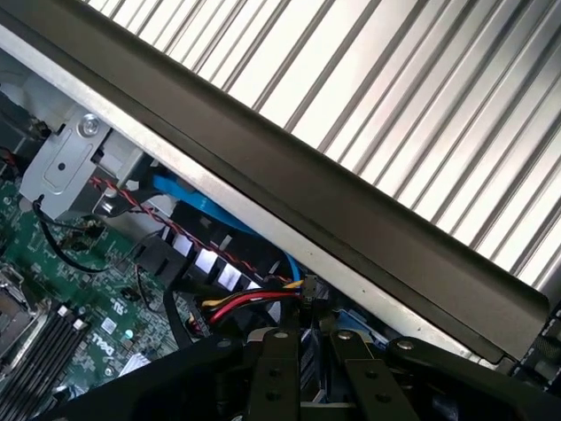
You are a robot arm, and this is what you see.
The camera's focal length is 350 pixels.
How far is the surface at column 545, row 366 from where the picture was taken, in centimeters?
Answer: 26.3 cm.
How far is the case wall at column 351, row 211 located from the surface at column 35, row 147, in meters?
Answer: 0.368 m.
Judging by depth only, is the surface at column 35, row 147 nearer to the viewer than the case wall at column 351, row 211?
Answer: No.
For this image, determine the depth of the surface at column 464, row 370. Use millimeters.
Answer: 88 mm.
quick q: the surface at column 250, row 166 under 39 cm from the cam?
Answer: Yes.
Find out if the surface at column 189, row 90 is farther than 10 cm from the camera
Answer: Yes.
